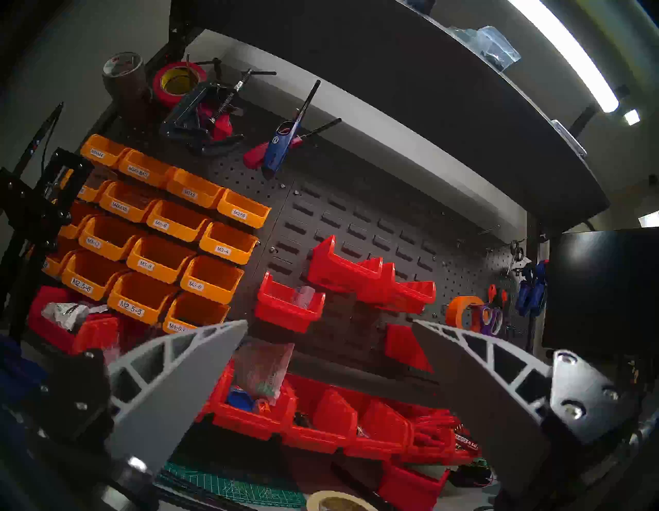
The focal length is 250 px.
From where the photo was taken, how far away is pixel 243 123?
0.59 metres

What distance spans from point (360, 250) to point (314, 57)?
0.54 metres

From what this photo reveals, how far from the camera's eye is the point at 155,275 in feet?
1.30

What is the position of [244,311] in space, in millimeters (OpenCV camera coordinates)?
(-175, 113, 509)

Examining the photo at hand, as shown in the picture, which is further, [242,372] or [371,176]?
[371,176]

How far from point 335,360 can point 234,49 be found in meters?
1.02

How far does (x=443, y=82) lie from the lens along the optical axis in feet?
1.86

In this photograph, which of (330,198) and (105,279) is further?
(330,198)

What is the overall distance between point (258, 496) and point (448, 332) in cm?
39.6

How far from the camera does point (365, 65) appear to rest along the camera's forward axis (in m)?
0.60

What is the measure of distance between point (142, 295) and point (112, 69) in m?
0.46

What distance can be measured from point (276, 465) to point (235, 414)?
0.19 metres

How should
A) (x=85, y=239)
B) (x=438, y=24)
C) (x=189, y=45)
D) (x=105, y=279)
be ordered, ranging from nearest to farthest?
(x=85, y=239), (x=105, y=279), (x=438, y=24), (x=189, y=45)

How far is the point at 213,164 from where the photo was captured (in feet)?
1.79

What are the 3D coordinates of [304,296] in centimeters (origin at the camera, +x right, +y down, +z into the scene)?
(-4.0, 6.9, 42.6)

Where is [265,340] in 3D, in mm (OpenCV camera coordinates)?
(-132, 177, 513)

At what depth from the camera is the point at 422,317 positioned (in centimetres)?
64.8

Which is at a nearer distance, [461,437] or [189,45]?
[461,437]

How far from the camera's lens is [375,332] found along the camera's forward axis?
59.5 cm

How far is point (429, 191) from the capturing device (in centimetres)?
88.5

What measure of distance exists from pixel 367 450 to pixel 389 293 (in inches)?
10.27

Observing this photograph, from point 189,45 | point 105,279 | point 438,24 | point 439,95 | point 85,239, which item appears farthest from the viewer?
point 189,45

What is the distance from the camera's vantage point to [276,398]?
36.2cm
